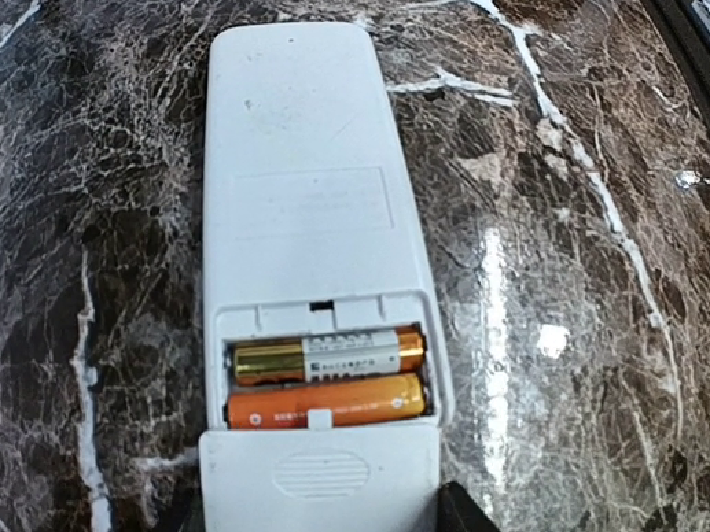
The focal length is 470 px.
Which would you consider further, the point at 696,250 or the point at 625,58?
the point at 625,58

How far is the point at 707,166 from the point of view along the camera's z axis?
164 mm

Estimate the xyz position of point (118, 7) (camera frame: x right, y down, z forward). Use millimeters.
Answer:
(-102, -115, 167)

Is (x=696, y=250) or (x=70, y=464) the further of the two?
(x=696, y=250)

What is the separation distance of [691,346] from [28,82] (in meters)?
0.261

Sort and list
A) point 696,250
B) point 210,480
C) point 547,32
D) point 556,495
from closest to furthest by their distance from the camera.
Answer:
point 210,480
point 556,495
point 696,250
point 547,32

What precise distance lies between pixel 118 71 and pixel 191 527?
0.506 feet

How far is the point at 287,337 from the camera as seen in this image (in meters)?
0.103

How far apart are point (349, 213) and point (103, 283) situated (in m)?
0.070

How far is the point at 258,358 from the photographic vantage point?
0.101m

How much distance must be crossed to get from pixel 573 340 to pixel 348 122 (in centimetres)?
8.8

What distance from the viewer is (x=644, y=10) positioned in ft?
0.705

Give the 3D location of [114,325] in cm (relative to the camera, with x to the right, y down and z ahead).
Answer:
(-6.3, 1.6, 11.2)

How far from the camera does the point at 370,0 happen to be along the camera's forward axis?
0.180 meters

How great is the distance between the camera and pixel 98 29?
160 mm

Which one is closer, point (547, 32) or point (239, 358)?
point (239, 358)

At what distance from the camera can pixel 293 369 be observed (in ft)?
0.331

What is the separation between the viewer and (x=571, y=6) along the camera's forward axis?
0.657 ft

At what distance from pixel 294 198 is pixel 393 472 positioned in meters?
0.067

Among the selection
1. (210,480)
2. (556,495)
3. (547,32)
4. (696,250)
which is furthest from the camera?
(547,32)

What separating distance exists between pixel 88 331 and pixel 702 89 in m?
0.287

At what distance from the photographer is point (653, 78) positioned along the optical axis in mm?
184

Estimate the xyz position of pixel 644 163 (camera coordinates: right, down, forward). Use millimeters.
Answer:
(114, -39, 158)
